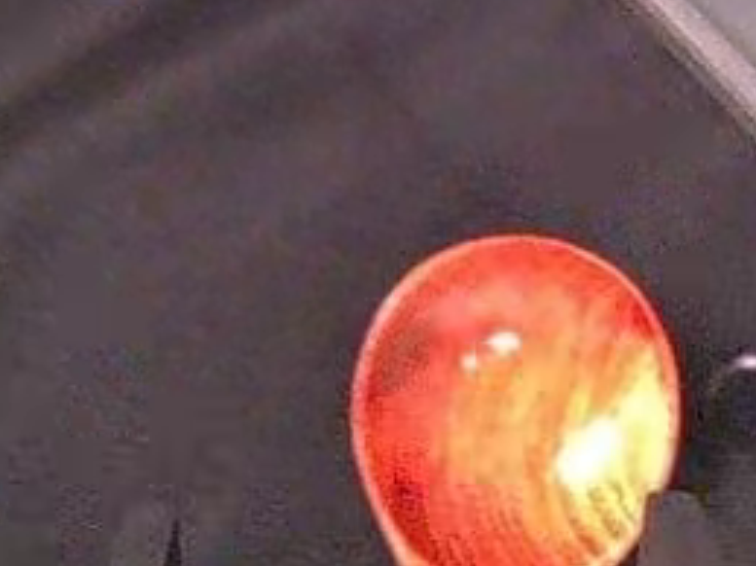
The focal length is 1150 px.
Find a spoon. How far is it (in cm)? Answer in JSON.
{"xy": [515, 404], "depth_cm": 22.6}
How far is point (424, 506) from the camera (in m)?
0.220
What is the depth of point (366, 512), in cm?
23.2
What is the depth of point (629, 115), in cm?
26.9
